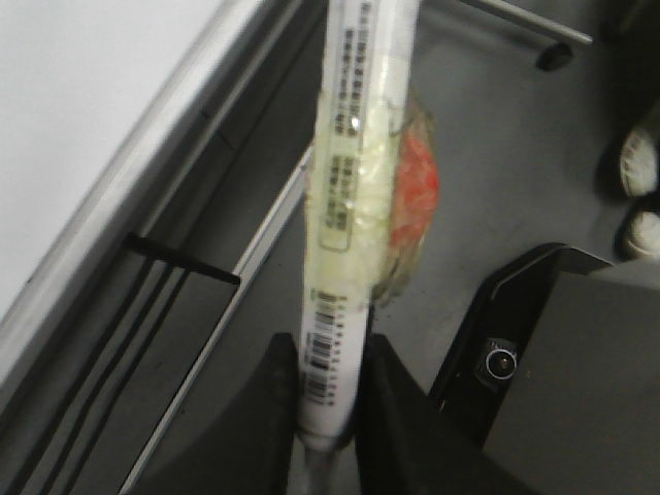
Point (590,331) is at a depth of 70 cm.
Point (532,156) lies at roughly 108 cm from the camera.
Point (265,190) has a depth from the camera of 111 cm.
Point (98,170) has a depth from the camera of 27 cm.
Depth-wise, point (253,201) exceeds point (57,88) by 85 cm.
